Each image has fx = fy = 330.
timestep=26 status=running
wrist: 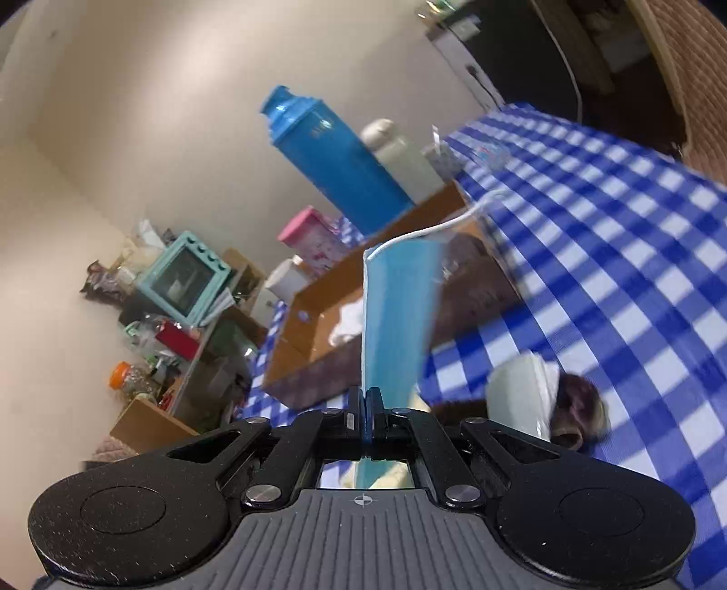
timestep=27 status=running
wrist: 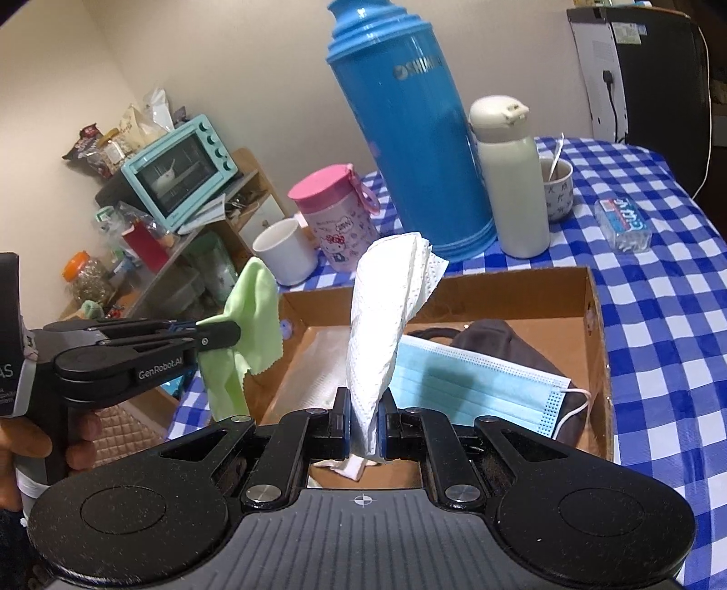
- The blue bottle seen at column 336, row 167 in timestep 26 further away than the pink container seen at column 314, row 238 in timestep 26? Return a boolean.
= false
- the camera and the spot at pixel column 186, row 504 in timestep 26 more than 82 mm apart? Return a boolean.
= false
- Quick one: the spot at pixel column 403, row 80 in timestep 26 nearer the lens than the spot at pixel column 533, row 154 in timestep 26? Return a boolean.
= false
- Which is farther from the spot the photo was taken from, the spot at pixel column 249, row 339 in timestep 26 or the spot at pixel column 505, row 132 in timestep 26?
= spot at pixel column 249, row 339 in timestep 26
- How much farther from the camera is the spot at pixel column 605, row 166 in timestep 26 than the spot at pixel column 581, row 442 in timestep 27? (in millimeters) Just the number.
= 119
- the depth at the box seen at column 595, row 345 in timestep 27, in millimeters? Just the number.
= 213
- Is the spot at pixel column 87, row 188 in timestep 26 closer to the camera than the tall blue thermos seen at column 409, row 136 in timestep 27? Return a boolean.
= false
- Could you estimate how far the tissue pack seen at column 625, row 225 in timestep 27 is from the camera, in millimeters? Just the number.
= 296
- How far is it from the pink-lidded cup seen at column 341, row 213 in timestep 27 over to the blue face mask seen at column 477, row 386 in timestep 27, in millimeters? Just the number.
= 292
